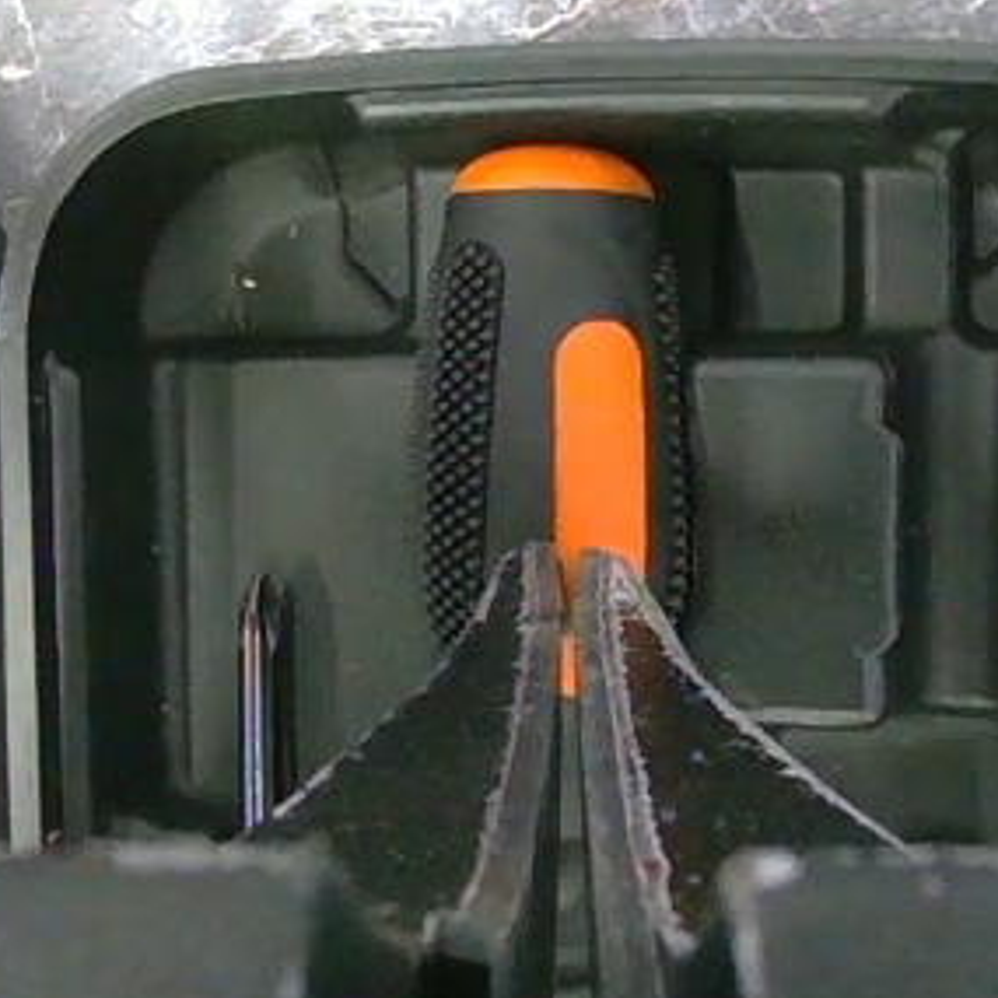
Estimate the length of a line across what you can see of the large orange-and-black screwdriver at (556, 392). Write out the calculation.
True size ~ 2.8 cm
Edge pixels: (419, 400), (685, 386)
Size in pixels = sqrt((685 - 419)**2 + (400 - 386)**2) = 266 px
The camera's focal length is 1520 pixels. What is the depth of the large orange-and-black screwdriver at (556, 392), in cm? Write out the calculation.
Distance from the camera = focal length * true size / size in pixels = 1520 * 2.8 / 266 = 16.0 cm
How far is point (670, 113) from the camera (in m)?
0.15
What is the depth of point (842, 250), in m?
0.17
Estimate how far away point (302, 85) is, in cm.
16.1
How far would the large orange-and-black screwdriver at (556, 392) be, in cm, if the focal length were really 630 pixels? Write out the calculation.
Distance from the camera = focal length * true size / size in pixels = 630 * 2.8 / 266 = 6.6 cm
